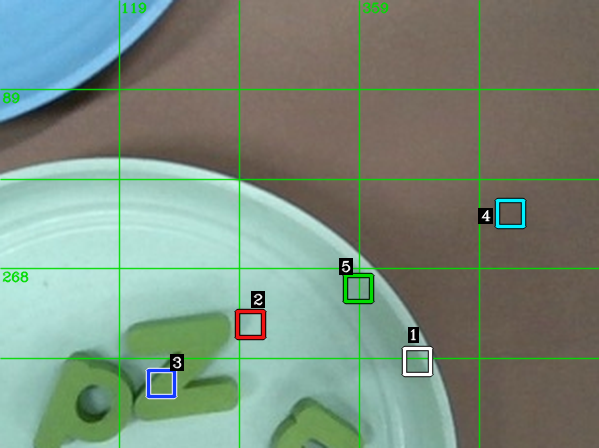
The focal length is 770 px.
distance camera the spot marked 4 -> 24.2 centimetres
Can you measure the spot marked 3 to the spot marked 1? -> 7.4 centimetres
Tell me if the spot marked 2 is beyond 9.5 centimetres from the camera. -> Yes
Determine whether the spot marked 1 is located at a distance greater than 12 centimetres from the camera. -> Yes
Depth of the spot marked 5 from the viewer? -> 21.6 centimetres
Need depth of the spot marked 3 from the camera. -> 22.1 centimetres
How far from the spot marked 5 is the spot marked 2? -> 3.5 centimetres
